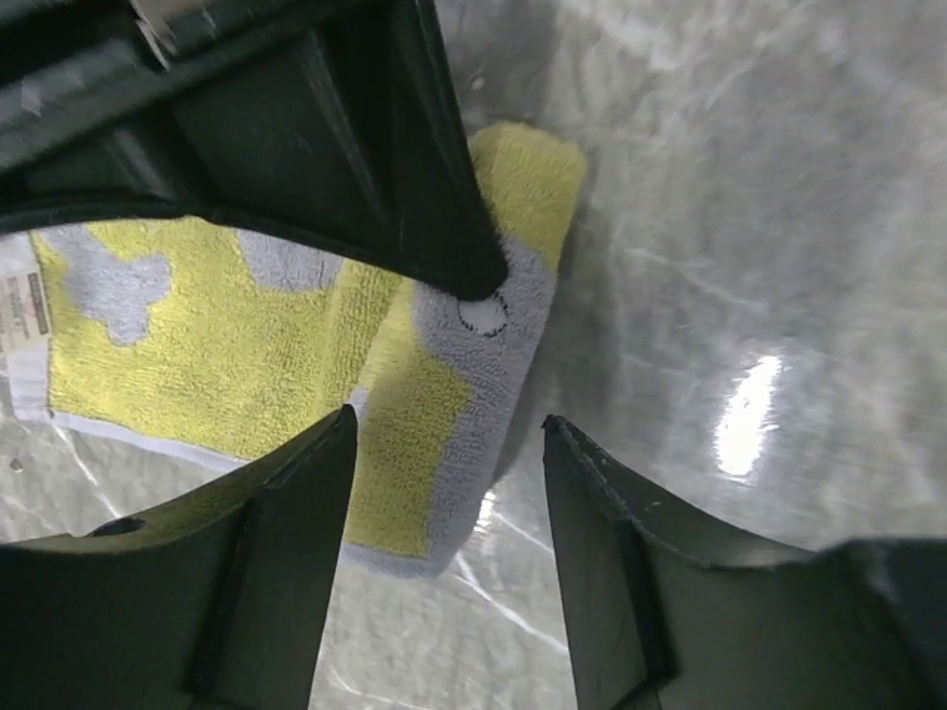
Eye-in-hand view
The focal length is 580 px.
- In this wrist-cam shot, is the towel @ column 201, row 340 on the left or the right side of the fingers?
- With the gripper as reference, the towel sits to the left.
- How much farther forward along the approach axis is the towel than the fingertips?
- The towel lies ahead of the gripper tips, along the gripper axis, by 6.6 cm.
